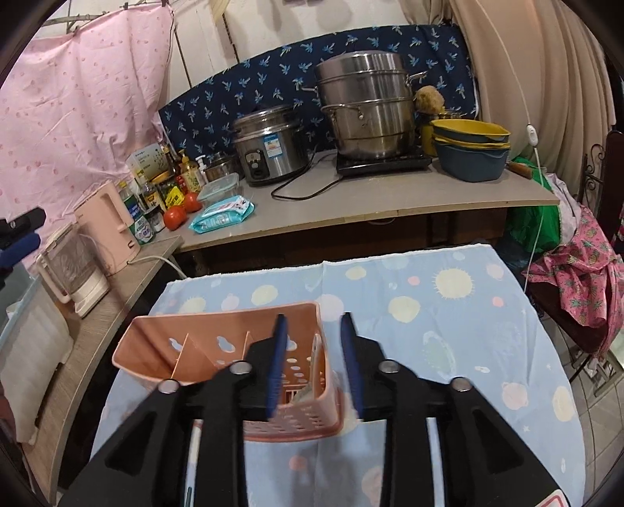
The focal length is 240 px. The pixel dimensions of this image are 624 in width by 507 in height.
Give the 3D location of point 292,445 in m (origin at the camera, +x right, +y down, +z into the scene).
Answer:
(-0.022, 0.191, 0.197)

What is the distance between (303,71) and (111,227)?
0.887 metres

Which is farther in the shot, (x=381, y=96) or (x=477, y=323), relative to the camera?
(x=381, y=96)

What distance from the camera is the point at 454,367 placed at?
223 mm

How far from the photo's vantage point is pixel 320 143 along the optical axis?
98.5 centimetres

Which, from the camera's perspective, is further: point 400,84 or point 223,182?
point 223,182

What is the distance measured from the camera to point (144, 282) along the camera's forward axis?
460mm

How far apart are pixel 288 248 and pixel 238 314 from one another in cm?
51.7

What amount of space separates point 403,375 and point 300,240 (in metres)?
0.601

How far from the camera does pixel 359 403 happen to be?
6.8 cm

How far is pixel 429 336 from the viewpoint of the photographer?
0.872 feet

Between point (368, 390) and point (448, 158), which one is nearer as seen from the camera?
point (368, 390)

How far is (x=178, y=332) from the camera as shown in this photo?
0.194m

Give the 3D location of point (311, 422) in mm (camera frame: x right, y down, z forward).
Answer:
(-2, 140, 178)

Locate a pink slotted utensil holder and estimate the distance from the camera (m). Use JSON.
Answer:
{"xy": [218, 343], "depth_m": 0.198}

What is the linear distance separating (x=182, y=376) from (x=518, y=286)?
1.493 ft

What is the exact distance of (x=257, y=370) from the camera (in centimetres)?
8.0

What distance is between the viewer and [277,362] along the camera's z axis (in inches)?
3.42

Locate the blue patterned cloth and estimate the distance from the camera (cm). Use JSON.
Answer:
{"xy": [448, 312], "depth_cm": 28.5}
